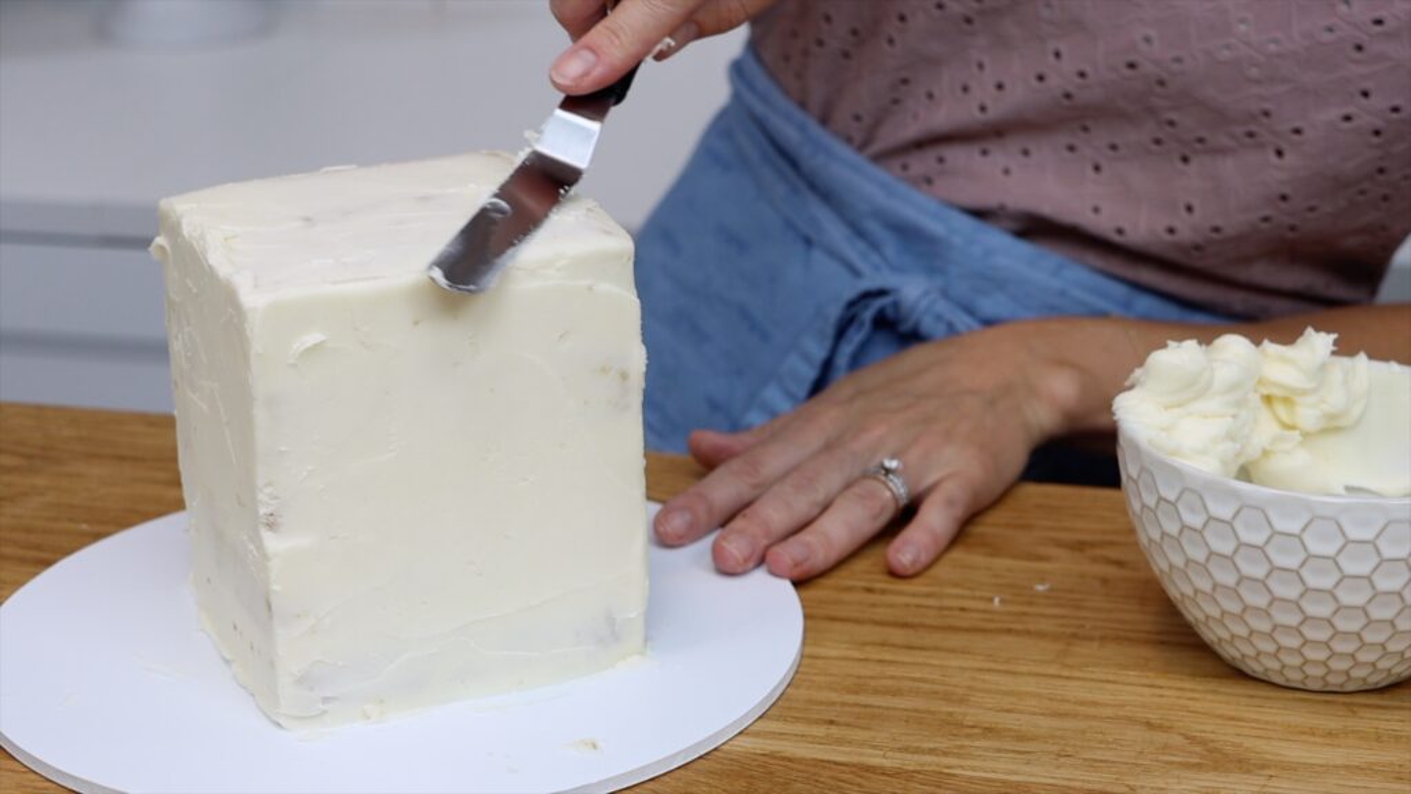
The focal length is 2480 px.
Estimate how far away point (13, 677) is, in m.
0.811
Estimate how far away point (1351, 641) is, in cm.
79.3
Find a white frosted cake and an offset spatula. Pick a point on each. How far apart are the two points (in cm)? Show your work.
White frosted cake: at (403, 443), depth ≈ 77.9 cm
Offset spatula: at (527, 192), depth ≈ 80.9 cm
Gap in the image plane ≈ 8.9 cm
Depth gap = 80.9 - 77.9 = 3.0 cm
Straight-line distance = sqrt(gap in the image plane^2 + depth gap^2) = sqrt(8.9^2 + 3.0^2) = 9.4 cm
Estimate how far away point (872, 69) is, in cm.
108.4
